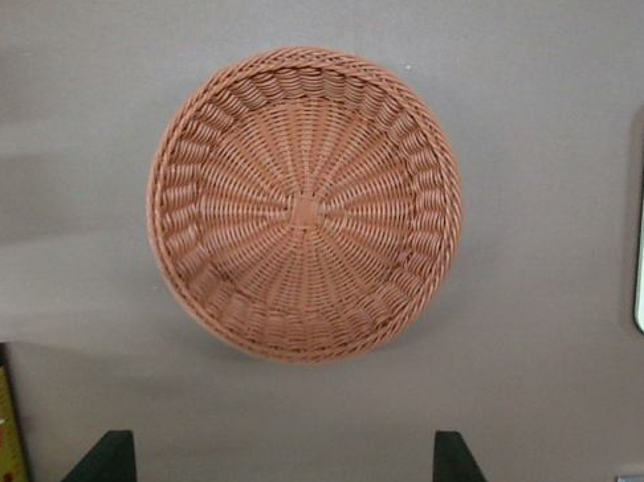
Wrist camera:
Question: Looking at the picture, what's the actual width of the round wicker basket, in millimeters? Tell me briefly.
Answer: 291mm

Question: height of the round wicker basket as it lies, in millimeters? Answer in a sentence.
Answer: Its top is 57mm up.

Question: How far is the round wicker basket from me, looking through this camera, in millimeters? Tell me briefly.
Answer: Estimated at 518mm.

